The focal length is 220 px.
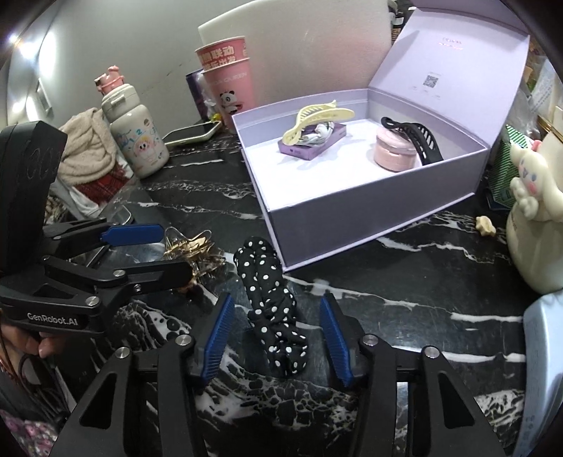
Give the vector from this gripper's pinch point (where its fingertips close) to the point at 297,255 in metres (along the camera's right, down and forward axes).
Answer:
(0.012, -0.026, 0.020)

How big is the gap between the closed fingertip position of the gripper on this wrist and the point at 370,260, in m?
0.07

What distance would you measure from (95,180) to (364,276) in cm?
99.0

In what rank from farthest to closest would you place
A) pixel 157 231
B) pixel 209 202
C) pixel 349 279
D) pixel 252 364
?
pixel 209 202 > pixel 157 231 > pixel 349 279 > pixel 252 364

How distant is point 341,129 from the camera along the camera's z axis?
25.7cm

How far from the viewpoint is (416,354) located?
0.07 meters

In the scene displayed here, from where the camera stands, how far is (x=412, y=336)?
106mm

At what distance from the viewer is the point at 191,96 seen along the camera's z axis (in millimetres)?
611

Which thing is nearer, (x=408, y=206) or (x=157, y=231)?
(x=408, y=206)

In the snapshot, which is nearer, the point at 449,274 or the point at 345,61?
the point at 449,274

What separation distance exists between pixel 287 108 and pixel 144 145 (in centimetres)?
24.3

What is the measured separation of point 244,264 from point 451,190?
18.6 centimetres

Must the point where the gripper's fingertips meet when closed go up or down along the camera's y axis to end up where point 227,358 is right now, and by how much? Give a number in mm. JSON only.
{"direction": "down", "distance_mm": 40}

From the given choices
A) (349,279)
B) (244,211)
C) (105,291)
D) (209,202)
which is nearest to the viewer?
(105,291)

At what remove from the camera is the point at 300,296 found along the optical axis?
14.2 cm

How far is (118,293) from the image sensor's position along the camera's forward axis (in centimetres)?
8.6

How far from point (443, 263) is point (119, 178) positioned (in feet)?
3.46

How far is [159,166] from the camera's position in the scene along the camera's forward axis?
0.33 m

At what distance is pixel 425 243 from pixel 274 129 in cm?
24.9

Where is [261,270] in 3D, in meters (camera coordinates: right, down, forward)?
(-0.010, 0.019, 0.133)

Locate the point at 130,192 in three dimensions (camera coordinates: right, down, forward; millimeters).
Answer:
(-265, -85, 318)

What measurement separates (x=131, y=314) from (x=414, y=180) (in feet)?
0.83

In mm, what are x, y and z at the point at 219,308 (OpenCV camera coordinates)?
(-29, 34, 100)

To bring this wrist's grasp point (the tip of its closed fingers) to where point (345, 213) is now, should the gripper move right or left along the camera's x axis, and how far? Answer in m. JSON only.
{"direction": "right", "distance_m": 0.041}

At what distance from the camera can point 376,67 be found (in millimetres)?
237

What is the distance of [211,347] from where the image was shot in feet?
0.24

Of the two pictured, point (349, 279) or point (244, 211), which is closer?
point (349, 279)
